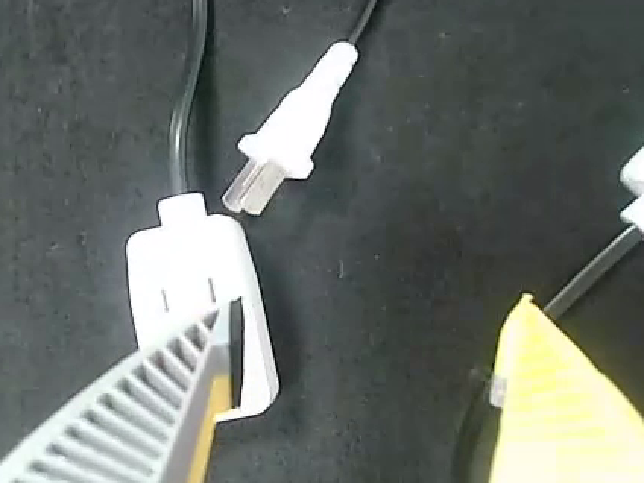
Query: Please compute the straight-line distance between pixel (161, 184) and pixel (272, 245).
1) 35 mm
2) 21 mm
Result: 1
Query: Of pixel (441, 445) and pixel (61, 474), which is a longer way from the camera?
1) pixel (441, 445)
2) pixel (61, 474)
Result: 1
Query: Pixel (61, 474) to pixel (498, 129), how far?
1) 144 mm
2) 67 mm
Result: 1
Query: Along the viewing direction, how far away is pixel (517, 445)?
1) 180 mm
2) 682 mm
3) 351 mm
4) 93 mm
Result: 4
